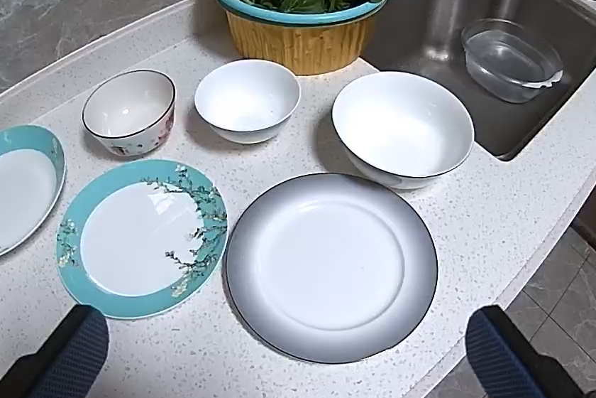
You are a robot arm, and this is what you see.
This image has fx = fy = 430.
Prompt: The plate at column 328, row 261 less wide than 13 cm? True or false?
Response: False.

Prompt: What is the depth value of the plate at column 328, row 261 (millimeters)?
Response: 399 mm.

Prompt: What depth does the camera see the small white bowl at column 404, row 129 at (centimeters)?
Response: 49.9 cm.

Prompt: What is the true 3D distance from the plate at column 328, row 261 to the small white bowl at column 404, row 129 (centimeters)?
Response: 19.6 cm.

